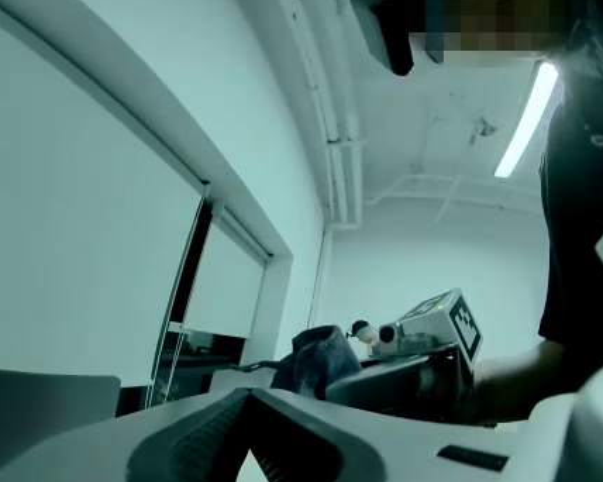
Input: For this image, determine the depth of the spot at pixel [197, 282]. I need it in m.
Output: About 0.856 metres.
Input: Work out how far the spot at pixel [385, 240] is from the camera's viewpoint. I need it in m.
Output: About 2.857 metres.
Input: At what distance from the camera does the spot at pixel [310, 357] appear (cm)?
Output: About 14.6 centimetres.
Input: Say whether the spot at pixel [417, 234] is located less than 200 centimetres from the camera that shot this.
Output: No.
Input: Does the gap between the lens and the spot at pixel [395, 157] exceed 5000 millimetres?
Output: No.
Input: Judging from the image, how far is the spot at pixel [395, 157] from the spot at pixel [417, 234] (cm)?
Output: About 100.8 centimetres.
